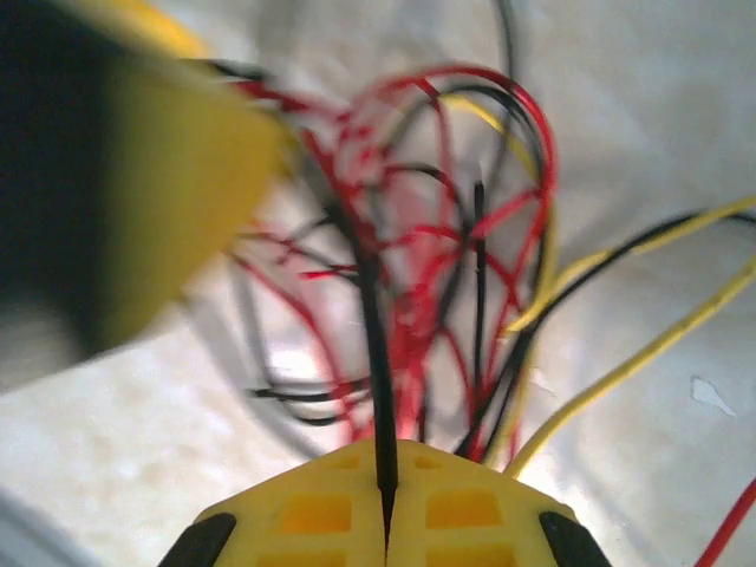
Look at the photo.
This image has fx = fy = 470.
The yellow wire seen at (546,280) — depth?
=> 0.16 metres
